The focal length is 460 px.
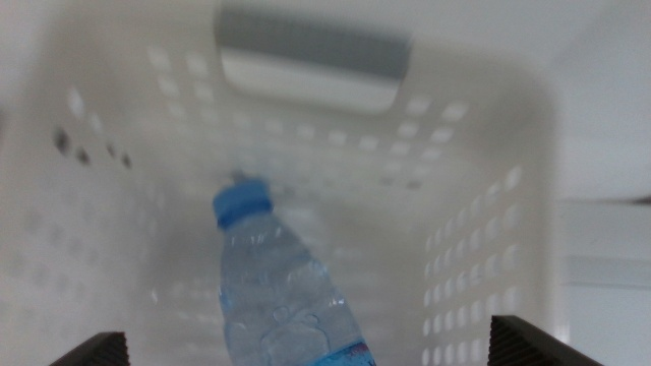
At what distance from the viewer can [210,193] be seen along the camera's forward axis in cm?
27.8

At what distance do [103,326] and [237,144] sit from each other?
114 millimetres

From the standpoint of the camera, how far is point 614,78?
18.1cm

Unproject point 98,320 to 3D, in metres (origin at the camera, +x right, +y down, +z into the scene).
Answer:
(-0.114, 0.066, 0.227)

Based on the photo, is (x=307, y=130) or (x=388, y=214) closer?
(x=307, y=130)

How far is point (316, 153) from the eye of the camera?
9.09 inches

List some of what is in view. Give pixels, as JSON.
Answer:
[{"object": "grey handle strip", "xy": [309, 41]}]

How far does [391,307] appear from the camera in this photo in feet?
0.890

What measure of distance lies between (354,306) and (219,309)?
7.8 cm

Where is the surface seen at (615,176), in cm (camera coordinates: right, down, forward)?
(16.3, -0.5, 26.4)

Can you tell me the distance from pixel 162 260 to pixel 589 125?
0.235 m

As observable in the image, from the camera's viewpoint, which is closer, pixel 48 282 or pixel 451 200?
pixel 48 282

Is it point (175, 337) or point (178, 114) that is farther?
point (175, 337)

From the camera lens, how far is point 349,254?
0.278 metres

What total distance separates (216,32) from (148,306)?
6.61 inches

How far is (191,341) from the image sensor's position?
0.259 m

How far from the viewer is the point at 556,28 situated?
0.528 ft

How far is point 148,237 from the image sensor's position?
10.34 inches
